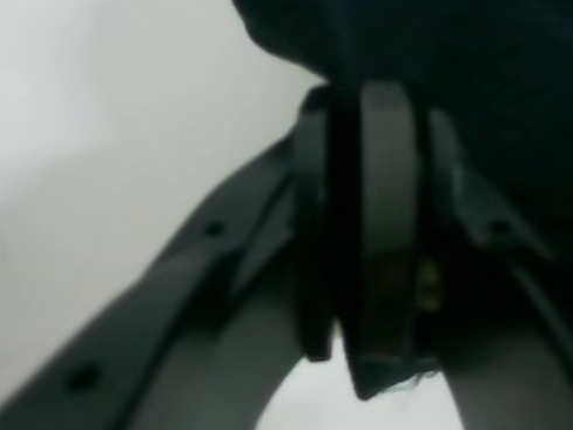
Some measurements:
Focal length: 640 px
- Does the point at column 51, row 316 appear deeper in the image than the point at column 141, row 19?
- yes
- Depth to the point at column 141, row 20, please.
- Roughly 19.8 cm from the viewpoint.
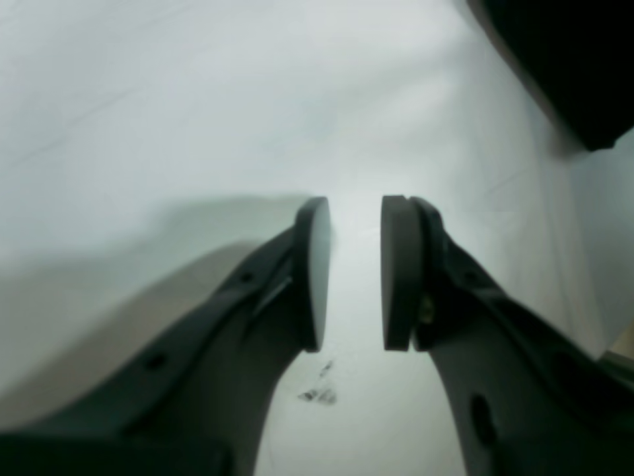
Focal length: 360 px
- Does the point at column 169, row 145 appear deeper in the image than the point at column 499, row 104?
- no
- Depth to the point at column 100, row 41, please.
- Roughly 12.2 cm from the viewpoint.
